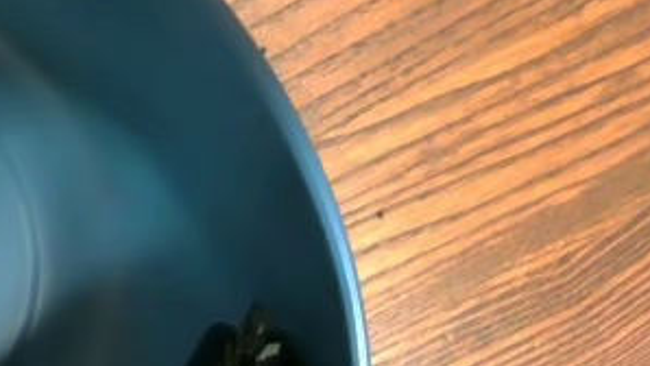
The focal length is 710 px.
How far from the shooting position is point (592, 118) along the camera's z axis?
22.1cm

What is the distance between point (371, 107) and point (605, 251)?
99 mm

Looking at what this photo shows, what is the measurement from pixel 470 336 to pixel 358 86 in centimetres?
9.1

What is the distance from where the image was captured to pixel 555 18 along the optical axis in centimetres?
20.5

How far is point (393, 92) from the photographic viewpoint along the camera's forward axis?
0.634ft

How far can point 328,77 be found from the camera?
0.605 feet

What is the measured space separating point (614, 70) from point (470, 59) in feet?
0.164

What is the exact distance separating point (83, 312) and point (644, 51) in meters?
0.177

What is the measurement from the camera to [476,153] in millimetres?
209

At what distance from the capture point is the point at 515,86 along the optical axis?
0.207 m

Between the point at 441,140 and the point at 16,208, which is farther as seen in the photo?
the point at 441,140

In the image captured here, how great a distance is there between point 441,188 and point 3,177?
4.69 inches

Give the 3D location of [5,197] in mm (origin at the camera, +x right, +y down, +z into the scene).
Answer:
(-69, 3, 149)

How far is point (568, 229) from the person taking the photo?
23.1cm

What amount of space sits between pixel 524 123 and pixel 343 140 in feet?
0.187

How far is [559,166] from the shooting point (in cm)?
22.2

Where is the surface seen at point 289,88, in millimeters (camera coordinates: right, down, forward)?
(-10, -25, 182)

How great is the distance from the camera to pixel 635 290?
0.819 feet

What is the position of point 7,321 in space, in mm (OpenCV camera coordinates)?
(-72, 31, 158)
